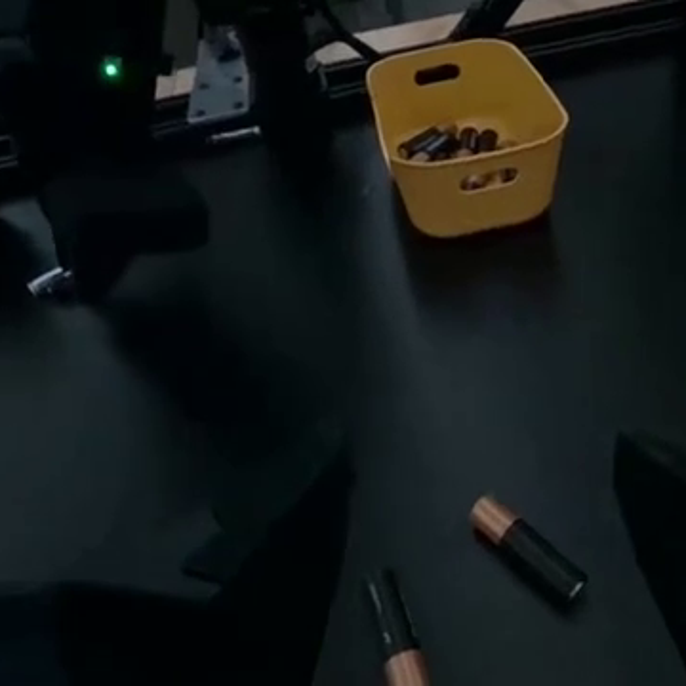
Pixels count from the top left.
Q1. How far to go forward till I'm level with the yellow bin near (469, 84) in metres? Number only.
A1. 0.384

Q2. Vertically, in the gripper's view, how far is the yellow bin from the jaws' center line in metres?
A2. 0.082 up

